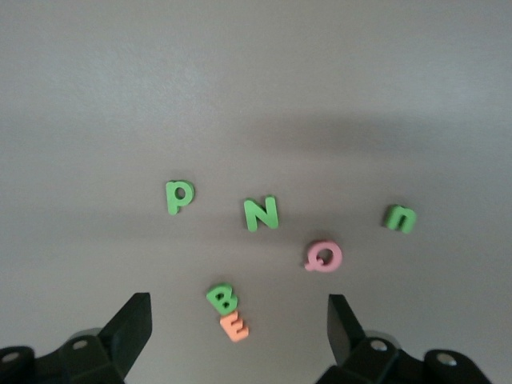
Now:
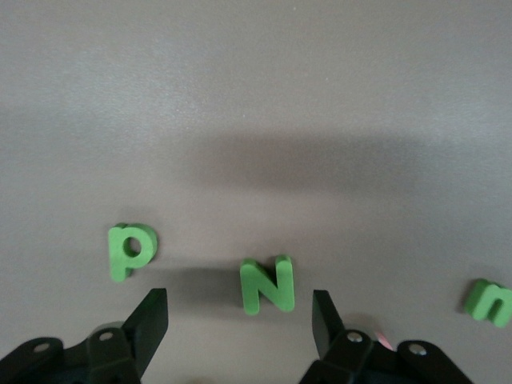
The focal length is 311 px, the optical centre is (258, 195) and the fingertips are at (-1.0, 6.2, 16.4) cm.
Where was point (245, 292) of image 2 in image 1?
[248, 217]
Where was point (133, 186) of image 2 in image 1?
[178, 157]
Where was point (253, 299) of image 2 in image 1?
[253, 221]
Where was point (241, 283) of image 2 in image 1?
[245, 212]
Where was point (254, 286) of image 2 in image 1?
[253, 213]
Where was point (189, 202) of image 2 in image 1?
[212, 165]
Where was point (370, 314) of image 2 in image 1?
[326, 230]
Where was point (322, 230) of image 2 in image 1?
[292, 177]
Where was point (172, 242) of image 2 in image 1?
[203, 189]
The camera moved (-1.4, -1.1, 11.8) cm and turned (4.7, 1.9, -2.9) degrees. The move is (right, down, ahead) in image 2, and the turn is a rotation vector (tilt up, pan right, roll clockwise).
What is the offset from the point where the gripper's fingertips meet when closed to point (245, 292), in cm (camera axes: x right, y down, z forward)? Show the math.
Same point in image 1: (248, 217)
Lens distortion: small
Without the rotation = (248, 217) rotated by (-4.7, -1.9, 2.9) degrees = (236, 242)
Shift in y = 242 - 292 = -50 px
Pixels from centre = 242 - 195 = 47 px
Depth = (focal length * move down - pixels from centre * move ahead) / shift = (311 * (-1.1) - 47 * 11.8) / (-50) = (-342.1 - 554.6) / (-50) = -896.7 / (-50) = 17.9 cm
Right of the camera = (x - centre x) * depth / focal length = (245 - 258) * 17.9 / 311 = -0.7 cm
Down from the camera = (y - centre y) * depth / focal length = (292 - 195) * 17.9 / 311 = 5.6 cm
From the fingertips = (right, down, depth) - fingertips = (-0.7, 5.6, 17.9) - (-1.0, 6.2, 16.4) = (0.3, -0.6, 1.5) cm
Between the fingers? no
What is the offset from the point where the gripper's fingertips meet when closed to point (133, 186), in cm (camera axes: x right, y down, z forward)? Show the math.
Same point in image 1: (178, 157)
Lens distortion: small
Without the rotation = (178, 157) rotated by (-4.7, -1.9, 2.9) degrees = (169, 178)
Shift in x = 169 - 133 = 36 px
Pixels from centre = 169 - 258 = -89 px
Depth = (focal length * move right - pixels from centre * move ahead) / shift = (311 * (-1.4) - (-89) * 11.8) / 36 = (-435.4 - (-1050.2)) / 36 = 614.8 / 36 = 17.1 cm
Right of the camera = (x - centre x) * depth / focal length = (133 - 258) * 17.1 / 311 = -6.9 cm
Down from the camera = (y - centre y) * depth / focal length = (186 - 195) * 17.1 / 311 = -0.5 cm
From the fingertips = (right, down, depth) - fingertips = (-6.9, -0.5, 17.1) - (-1.0, 6.2, 16.4) = (-5.9, -6.7, 0.7) cm
Between the fingers? no
